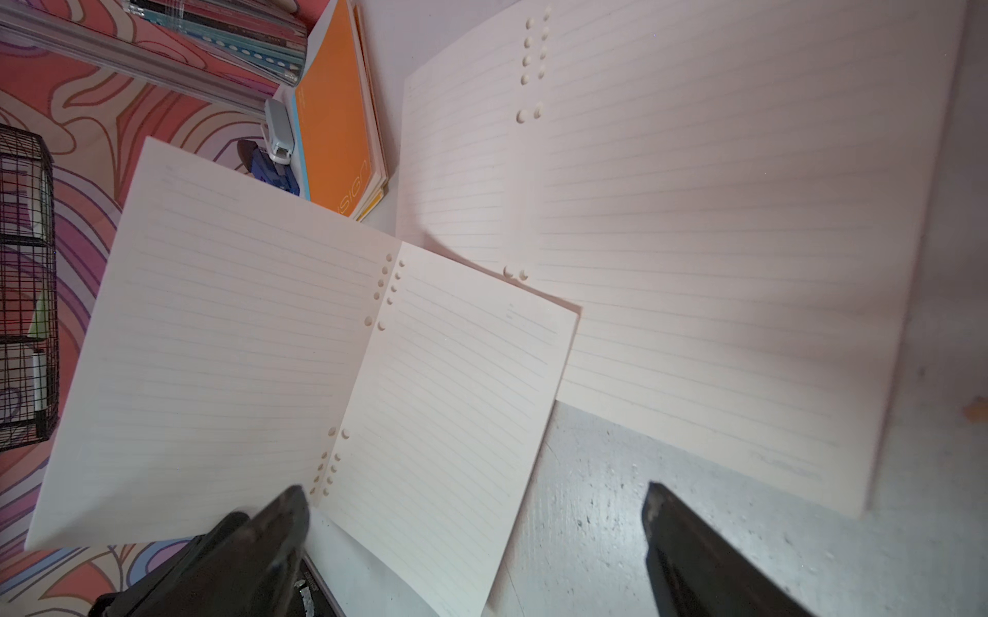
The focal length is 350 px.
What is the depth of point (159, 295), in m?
0.19
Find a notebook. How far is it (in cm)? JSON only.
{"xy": [224, 342], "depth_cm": 21.4}
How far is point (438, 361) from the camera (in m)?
0.26
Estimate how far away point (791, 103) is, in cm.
12.1
